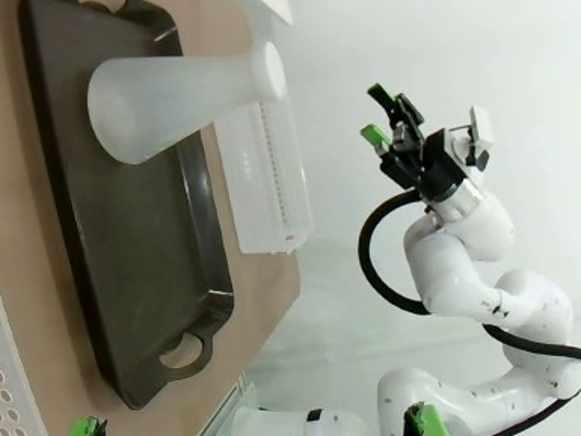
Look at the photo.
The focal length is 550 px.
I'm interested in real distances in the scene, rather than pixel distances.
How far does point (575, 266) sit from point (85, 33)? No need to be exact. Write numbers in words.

one hundred seventy-one centimetres

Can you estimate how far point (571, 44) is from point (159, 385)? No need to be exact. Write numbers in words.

one hundred fifty-nine centimetres

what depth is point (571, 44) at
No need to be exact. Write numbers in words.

one hundred fifty centimetres

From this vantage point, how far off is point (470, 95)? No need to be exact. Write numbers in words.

one hundred fifty-eight centimetres

